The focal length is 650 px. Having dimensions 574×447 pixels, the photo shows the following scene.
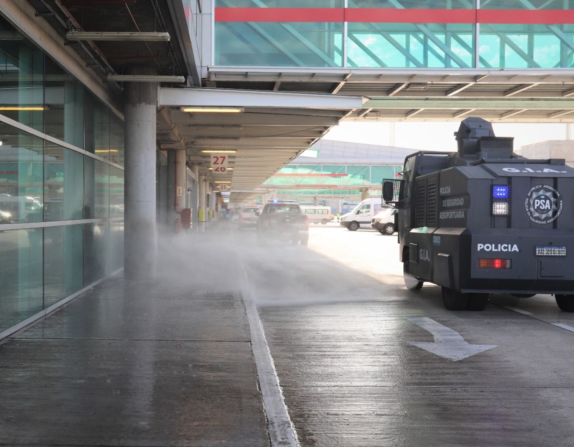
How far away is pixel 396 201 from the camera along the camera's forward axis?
41.5ft

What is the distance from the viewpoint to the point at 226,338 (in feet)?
25.3

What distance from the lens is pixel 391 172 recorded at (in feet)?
239

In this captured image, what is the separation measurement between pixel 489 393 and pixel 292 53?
1147 cm

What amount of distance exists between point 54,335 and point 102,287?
4907 millimetres

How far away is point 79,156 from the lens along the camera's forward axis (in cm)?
1112

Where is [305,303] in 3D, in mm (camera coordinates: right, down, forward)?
(310, 1355, 10908)

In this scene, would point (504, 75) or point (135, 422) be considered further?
point (504, 75)

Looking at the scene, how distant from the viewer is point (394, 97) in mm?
19007

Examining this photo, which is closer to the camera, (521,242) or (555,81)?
(521,242)

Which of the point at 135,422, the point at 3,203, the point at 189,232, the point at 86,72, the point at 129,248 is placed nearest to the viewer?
the point at 135,422

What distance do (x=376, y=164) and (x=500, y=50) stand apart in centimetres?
5685

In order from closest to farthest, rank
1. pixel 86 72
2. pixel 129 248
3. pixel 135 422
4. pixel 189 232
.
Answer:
1. pixel 135 422
2. pixel 86 72
3. pixel 129 248
4. pixel 189 232

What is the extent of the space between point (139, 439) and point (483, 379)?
3.30 m

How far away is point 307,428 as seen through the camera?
15.2 ft

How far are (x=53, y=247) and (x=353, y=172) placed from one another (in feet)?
219

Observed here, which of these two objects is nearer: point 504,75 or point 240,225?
point 504,75

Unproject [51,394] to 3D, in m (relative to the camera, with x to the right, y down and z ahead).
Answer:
(-1.94, 1.41, 5.34)

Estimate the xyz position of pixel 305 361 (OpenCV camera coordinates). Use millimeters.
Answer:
(196, 1441, 6755)

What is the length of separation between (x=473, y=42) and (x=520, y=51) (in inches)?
47.9

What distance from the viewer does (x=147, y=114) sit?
14.1 meters

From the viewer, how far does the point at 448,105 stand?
787 inches

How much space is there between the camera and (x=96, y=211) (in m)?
12.6
